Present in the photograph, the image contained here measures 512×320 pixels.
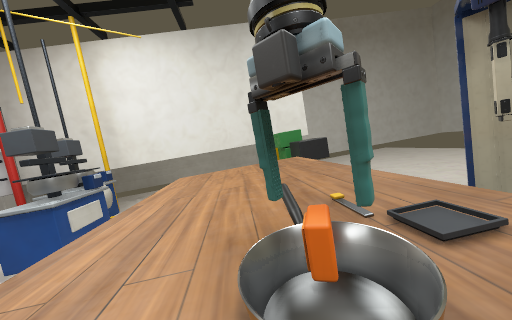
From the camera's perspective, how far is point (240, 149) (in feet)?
27.93

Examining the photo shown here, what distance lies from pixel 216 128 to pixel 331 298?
17.892 ft

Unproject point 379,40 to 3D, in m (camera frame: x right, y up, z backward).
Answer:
(5.391, 5.217, -8.818)

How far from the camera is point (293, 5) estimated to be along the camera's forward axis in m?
0.15

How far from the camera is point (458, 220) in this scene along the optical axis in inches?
13.55

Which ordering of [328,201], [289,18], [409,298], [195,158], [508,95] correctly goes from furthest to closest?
[195,158]
[508,95]
[328,201]
[409,298]
[289,18]

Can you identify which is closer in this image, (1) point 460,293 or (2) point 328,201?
(1) point 460,293

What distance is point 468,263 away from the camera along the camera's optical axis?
0.844 ft

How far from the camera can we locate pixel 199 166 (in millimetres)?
8384

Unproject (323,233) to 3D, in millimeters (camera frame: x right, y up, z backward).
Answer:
(55, -60, -164)

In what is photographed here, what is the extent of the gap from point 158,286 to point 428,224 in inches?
18.17

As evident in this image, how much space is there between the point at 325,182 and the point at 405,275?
1.898 ft

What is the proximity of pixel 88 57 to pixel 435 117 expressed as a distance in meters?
13.22

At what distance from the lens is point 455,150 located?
4988 millimetres

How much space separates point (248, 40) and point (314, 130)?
476.7 centimetres

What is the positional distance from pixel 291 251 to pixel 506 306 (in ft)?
0.70

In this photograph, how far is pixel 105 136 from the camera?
17.022ft

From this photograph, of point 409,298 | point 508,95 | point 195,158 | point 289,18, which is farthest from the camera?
point 195,158

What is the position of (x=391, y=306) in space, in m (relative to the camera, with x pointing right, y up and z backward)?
(0.142, -0.153, -0.211)

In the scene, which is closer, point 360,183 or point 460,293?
point 360,183

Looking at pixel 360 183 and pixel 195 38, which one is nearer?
pixel 360 183

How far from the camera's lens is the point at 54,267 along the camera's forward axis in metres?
0.45

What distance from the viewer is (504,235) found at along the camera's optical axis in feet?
0.98
